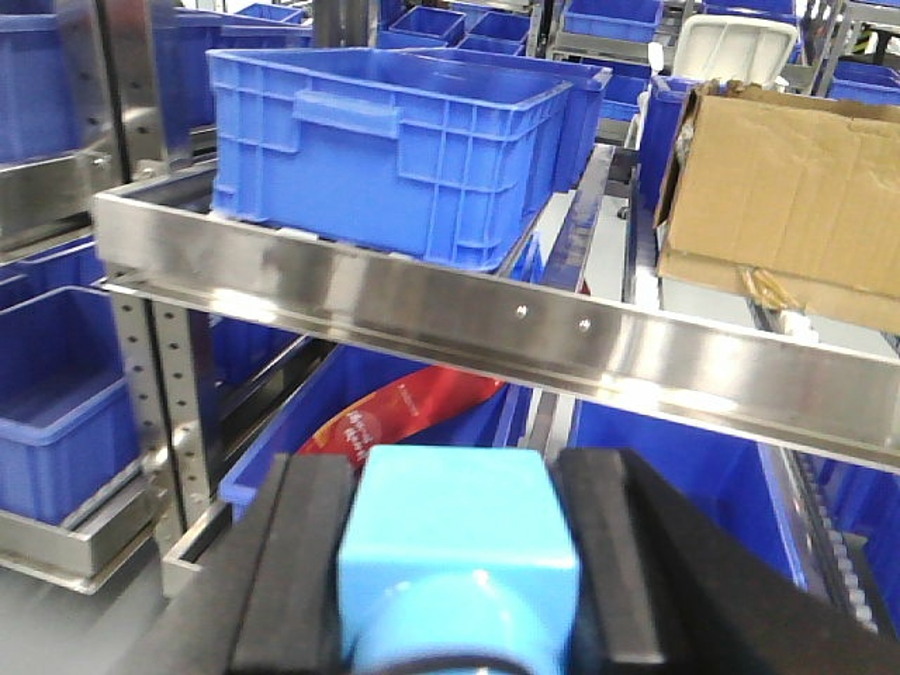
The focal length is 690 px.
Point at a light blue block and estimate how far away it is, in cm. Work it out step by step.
Position in the image: (457, 558)
Endpoints: (339, 556), (578, 562)
Apparent size = √((578 - 339)² + (562 - 556)²) = 239 px
Actual size ≈ 2.9 cm
Depth = focal length · actual size / apparent size = 690 · 2.9 / 239 = 8.4 cm
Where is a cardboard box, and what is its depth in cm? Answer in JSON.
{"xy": [782, 196], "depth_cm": 68.1}
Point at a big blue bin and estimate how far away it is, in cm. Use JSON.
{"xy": [717, 470], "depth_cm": 128.3}
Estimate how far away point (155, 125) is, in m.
0.788
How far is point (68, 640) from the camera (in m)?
1.134
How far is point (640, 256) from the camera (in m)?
0.833
